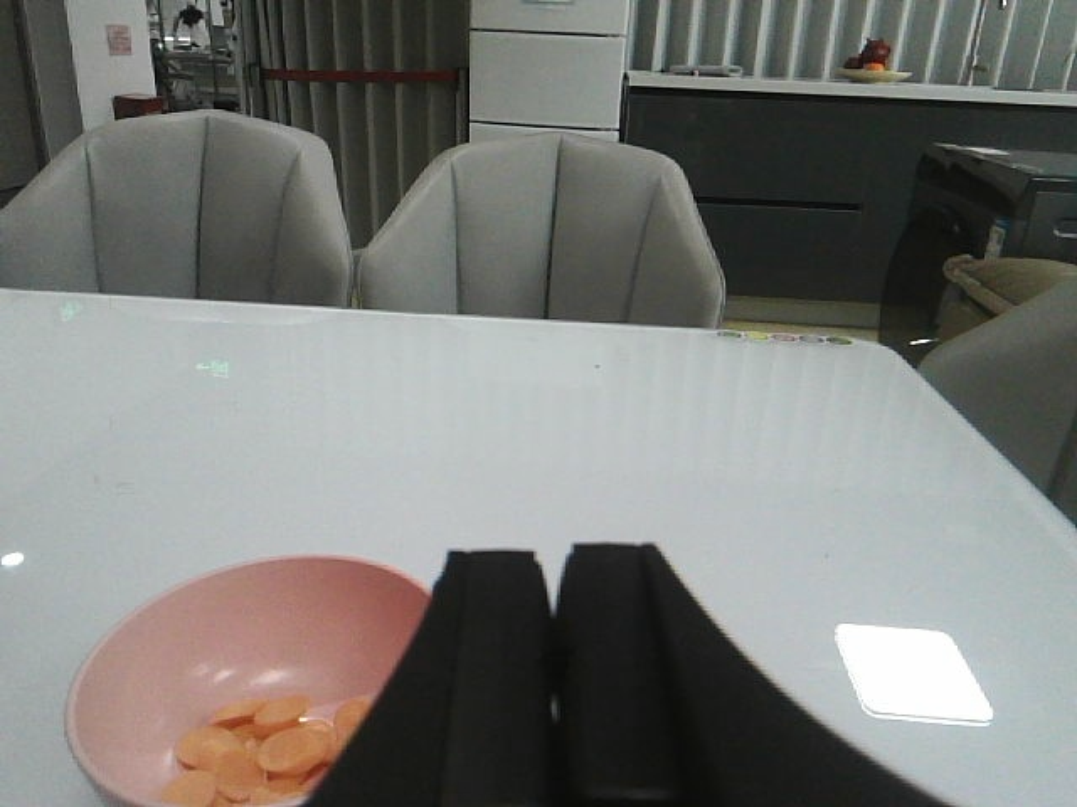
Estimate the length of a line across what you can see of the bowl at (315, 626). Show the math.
True size ≈ 13.4 cm
Edge pixels: (69, 745), (404, 576)
Apparent size = √((404 - 69)² + (745 - 576)²) = 375 px
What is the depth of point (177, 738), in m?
0.32
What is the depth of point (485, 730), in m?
0.08
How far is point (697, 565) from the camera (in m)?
0.48
